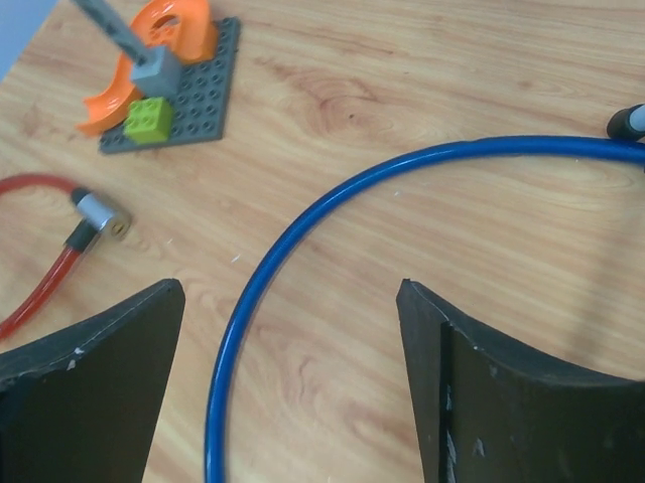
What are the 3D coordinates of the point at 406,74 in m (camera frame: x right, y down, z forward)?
(0.063, -0.126, 0.329)

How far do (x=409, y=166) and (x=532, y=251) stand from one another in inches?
3.68

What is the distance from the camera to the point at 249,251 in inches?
12.54

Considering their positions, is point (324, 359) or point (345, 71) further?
point (345, 71)

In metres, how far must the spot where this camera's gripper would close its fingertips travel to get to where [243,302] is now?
0.156

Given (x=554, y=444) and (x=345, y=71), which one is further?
(x=345, y=71)

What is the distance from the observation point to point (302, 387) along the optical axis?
0.274 metres

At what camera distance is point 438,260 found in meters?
0.275

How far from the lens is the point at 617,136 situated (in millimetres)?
260

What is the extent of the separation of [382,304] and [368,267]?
0.087 feet

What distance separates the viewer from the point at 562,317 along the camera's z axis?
0.245 m

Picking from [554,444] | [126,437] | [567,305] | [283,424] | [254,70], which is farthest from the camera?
[254,70]

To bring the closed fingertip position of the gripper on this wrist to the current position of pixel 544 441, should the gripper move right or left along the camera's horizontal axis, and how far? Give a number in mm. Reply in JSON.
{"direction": "right", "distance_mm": 43}

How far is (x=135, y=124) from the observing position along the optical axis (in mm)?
356

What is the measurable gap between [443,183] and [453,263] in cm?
5.5

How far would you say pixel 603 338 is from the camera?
236 mm

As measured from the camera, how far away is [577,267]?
25.1cm

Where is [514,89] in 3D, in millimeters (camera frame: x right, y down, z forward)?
(130, -104, 299)

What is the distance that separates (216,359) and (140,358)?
197mm

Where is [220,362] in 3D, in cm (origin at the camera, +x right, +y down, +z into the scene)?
(-6.9, 8.1, 28.6)

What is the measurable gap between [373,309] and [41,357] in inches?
8.55

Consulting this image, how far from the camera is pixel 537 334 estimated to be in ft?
0.807

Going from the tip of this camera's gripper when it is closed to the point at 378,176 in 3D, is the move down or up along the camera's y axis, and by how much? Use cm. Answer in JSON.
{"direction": "up", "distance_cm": 6.2}

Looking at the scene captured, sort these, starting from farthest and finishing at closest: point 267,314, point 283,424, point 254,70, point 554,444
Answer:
point 254,70 > point 267,314 > point 283,424 > point 554,444

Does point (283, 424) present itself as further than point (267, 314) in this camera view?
No

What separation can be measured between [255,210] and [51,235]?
208 millimetres

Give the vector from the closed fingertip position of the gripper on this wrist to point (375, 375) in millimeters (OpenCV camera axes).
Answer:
(45, 64, 115)
